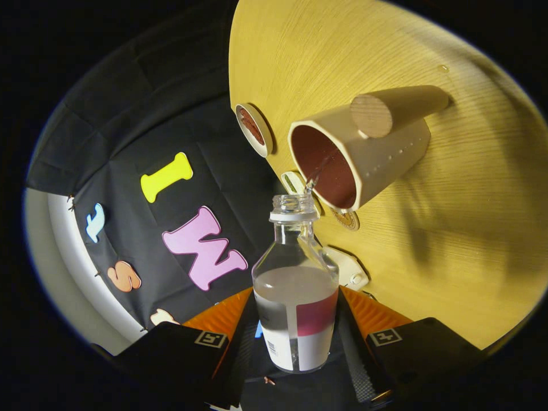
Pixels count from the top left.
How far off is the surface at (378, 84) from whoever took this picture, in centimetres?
It's 14.7 cm away.
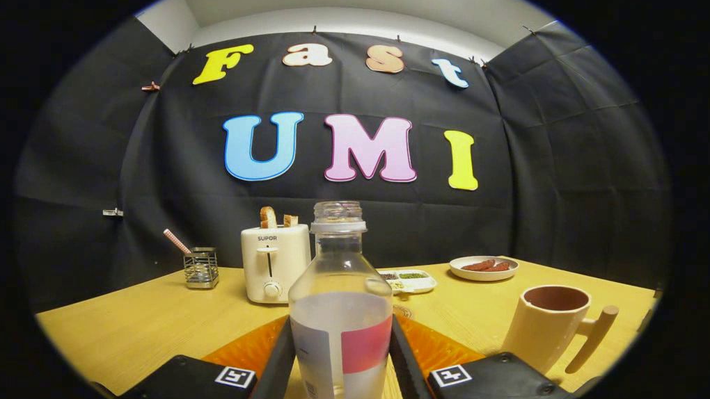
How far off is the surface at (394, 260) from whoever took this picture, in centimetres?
It's 78.2 cm away.
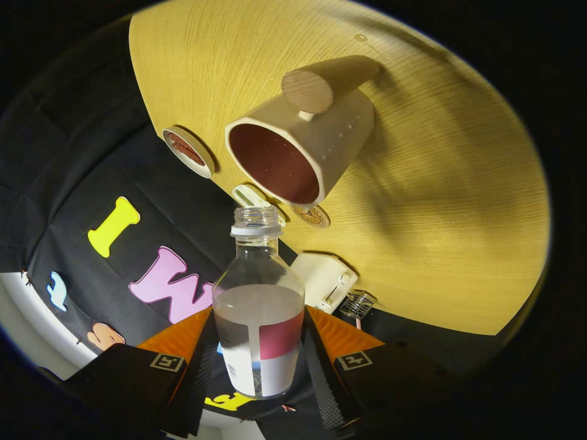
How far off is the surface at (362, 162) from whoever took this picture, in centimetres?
It's 22.4 cm away.
